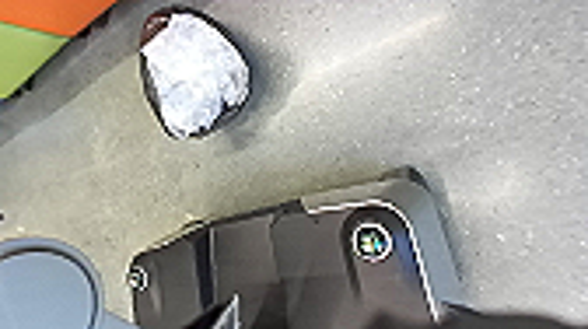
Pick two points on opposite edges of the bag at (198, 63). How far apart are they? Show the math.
Real size ≈ 22.6 cm
Opposite edges: (148, 91), (234, 44)
Apparent size = sqrt((234 - 148)^2 + (91 - 44)^2) = 98 px
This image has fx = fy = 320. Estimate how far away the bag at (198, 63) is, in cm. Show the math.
Depth = focal length * real size / apparent size = 320 * 22.6 / 98 = 73.8 cm
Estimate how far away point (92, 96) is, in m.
1.217
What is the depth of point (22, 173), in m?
1.547
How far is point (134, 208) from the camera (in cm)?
113.8
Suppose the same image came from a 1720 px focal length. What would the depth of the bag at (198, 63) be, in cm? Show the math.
Depth = focal length * real size / apparent size = 1720 * 22.6 / 98 = 396.7 cm
